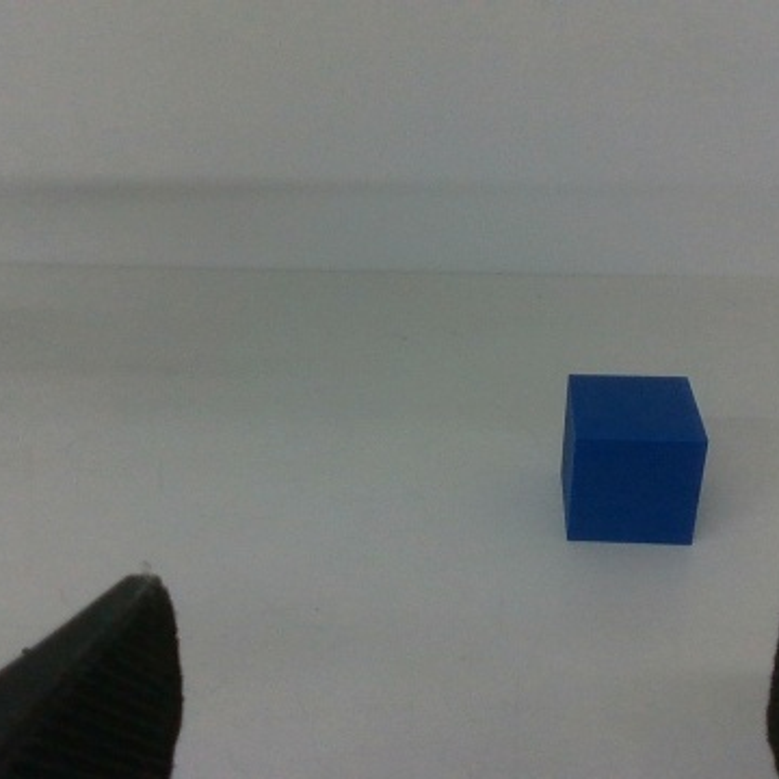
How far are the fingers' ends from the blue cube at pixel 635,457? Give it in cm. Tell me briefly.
The blue cube at pixel 635,457 lies roughly 25.9 cm from the fingertips.

